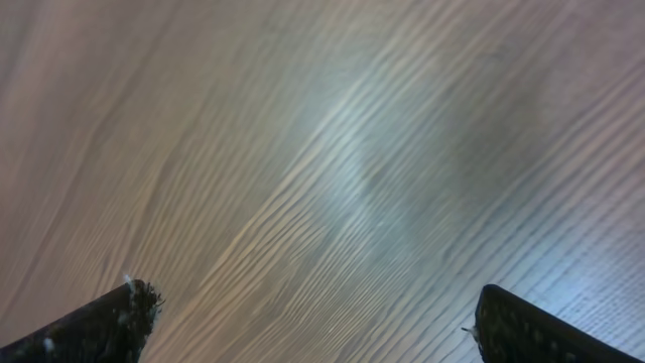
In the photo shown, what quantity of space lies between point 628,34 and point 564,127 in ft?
0.256

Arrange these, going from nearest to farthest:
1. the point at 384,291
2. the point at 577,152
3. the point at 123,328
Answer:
the point at 123,328 → the point at 577,152 → the point at 384,291

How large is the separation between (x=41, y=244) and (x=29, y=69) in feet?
0.766

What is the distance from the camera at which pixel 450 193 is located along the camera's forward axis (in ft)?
0.977

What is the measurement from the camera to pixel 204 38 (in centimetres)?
34.4

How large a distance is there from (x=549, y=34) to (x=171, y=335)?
505 millimetres

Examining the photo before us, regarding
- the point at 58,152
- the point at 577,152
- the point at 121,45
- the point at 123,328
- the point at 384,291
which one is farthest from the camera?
the point at 58,152

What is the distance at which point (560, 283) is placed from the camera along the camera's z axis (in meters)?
0.282

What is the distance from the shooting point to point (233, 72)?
1.115 ft

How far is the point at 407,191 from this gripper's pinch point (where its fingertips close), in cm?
23.0

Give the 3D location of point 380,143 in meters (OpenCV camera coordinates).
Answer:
(0.057, -0.035, 0.309)

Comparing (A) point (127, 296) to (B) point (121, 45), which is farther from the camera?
(B) point (121, 45)

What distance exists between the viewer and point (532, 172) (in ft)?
0.911

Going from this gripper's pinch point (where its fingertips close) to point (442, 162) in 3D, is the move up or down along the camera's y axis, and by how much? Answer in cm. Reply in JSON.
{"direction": "up", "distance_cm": 5.1}

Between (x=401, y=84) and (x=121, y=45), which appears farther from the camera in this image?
(x=121, y=45)

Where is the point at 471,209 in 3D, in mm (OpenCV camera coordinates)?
(137, 26, 295)

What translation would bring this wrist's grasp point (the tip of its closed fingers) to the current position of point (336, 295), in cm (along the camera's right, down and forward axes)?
(1.7, 8.5, 24.5)

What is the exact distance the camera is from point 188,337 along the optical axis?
0.398 metres

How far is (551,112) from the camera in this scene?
269 millimetres

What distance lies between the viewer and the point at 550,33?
0.262 metres

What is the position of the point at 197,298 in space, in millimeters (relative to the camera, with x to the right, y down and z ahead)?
(-146, 141, 388)

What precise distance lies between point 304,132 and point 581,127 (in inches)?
9.33

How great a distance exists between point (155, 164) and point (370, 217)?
25.4cm

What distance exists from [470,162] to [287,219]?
0.185m

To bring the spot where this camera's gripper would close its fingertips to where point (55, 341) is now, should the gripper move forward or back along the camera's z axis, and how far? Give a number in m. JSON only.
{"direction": "back", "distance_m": 0.035}

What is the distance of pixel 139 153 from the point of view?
0.384 meters

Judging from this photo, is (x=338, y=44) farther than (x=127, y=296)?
Yes
